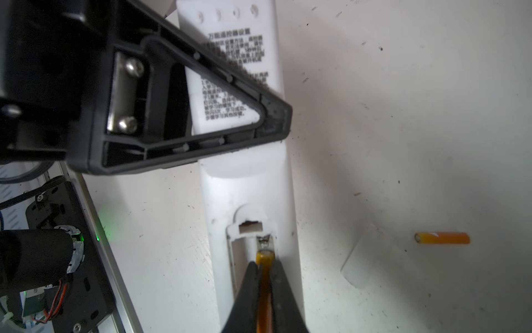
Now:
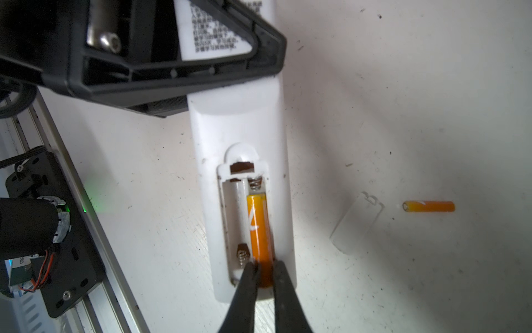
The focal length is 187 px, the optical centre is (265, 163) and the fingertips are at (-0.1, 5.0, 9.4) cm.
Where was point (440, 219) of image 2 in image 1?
[455, 252]
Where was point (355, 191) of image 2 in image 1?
[365, 221]
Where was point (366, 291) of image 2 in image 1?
[381, 328]
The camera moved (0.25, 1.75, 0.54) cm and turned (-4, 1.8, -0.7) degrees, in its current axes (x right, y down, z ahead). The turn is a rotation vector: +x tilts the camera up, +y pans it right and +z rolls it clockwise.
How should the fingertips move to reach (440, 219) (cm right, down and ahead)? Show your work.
Same point in image 1: (455, 252)
Lens distortion: small, but non-square pixels can throw off triangulation
Depth ~ 19.1 cm
Right of the camera ~ 17.9 cm
Down from the camera ~ 5.4 cm
Offset = (right, down, depth) - fingertips = (17.9, 5.4, 19.1) - (-0.1, 5.0, 9.4) = (18.0, 0.4, 9.7) cm
Would closing now pinch that exact spot? no
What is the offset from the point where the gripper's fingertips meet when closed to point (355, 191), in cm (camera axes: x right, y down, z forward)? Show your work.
Same point in image 1: (365, 221)
Lens distortion: small, but non-square pixels can throw off triangulation
Depth ~ 20.7 cm
Right of the camera ~ 10.0 cm
Down from the camera ~ 2.9 cm
Offset = (right, down, depth) - fingertips = (10.0, 2.9, 20.7) - (-0.1, 5.0, 9.4) = (10.1, -2.1, 11.3) cm
Would closing now pinch that exact spot? no
